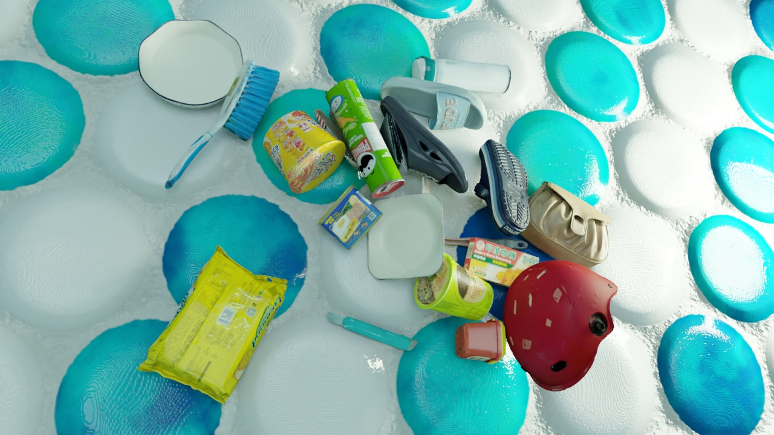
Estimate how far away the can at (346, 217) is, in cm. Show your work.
Edges: (367, 199), (333, 237)
Actual size parallel to the image plane ≈ 10.0 cm
Apparent size = √((367 − 333)² + (237 − 199)²) = 51 px
Focal length ≈ 550 px
Depth = focal length × actual size / apparent size = 550 × 10.0 / 51 = 107.8 cm
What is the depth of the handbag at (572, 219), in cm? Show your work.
Edges: (528, 204), (608, 252)
Actual size parallel to the image plane ≈ 19.8 cm
Apparent size = √((608 − 528)² + (252 − 204)²) = 93 px
Depth = focal length × actual size / apparent size = 550 × 19.8 / 93 = 117.1 cm
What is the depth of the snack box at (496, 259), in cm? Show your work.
Edges: (469, 238), (539, 261)
Actual size parallel to the image plane ≈ 15.0 cm
Apparent size = √((539 − 469)² + (261 − 238)²) = 74 px
Depth = focal length × actual size / apparent size = 550 × 15.0 / 74 = 111.5 cm
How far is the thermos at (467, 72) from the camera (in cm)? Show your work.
Edges: (411, 70), (510, 80)
Actual size parallel to the image plane ≈ 22.9 cm
Apparent size = √((510 − 411)² + (80 − 70)²) = 100 px
Depth = focal length × actual size / apparent size = 550 × 22.9 / 100 = 126.0 cm
